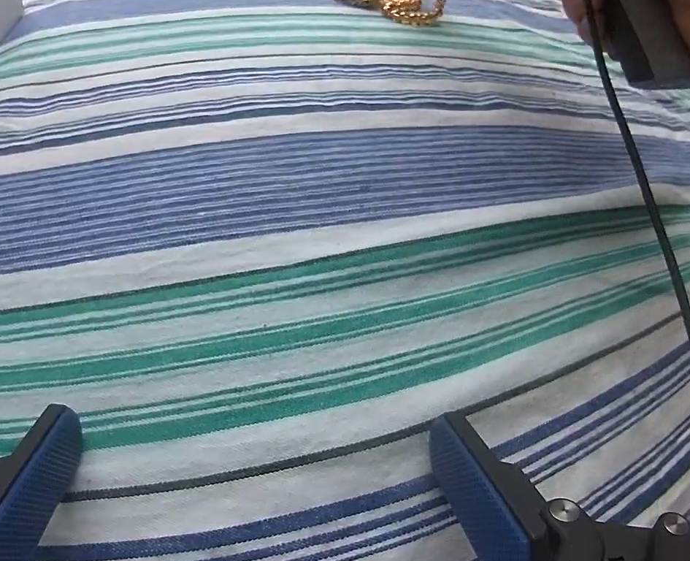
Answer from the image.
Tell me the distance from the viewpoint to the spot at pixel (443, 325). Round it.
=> Looks like 14cm.
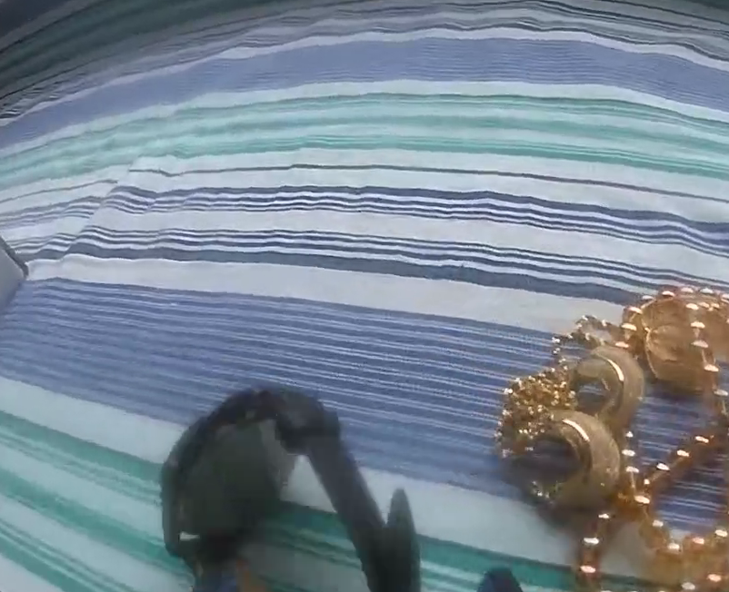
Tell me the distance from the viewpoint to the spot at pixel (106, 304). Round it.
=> Looks like 22cm.
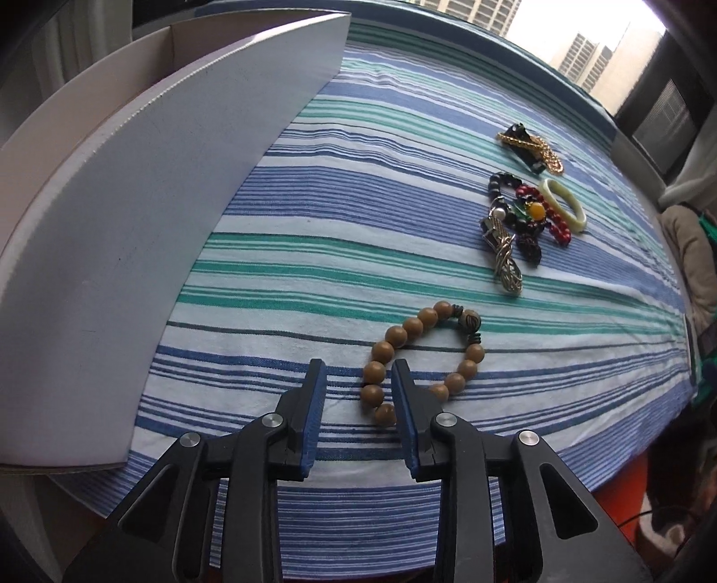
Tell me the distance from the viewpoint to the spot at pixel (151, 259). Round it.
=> Looks like 10cm.
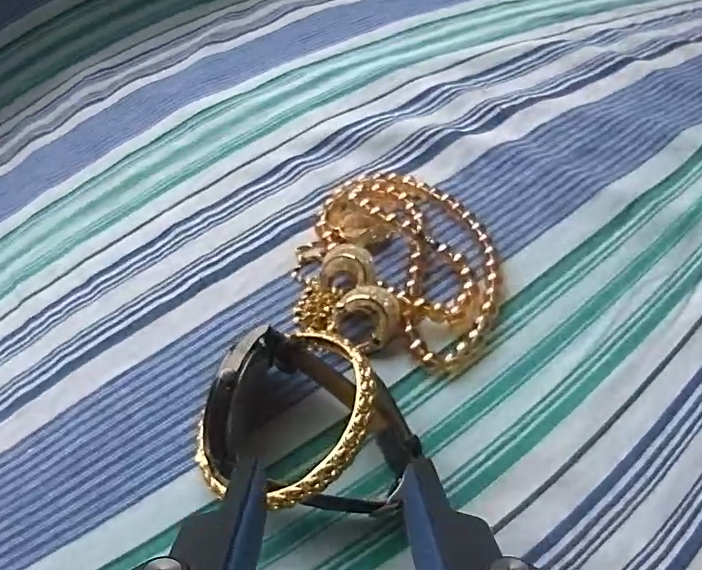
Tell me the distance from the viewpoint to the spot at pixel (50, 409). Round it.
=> Looks like 19cm.
